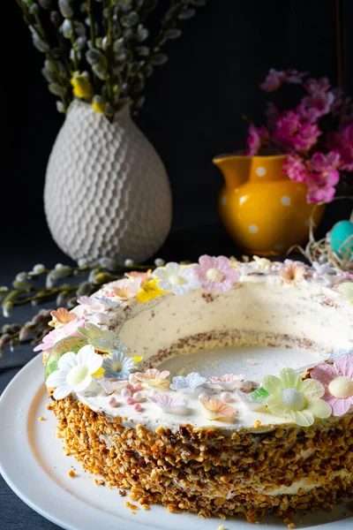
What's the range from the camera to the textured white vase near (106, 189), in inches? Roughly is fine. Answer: 46 in
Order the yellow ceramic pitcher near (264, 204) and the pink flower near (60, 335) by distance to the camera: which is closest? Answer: the pink flower
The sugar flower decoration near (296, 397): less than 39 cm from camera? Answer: no
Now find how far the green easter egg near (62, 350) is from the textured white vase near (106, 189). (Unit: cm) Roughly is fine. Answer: 40 cm
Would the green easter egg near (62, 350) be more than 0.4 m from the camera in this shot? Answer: yes
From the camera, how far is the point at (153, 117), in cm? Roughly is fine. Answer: 142 cm
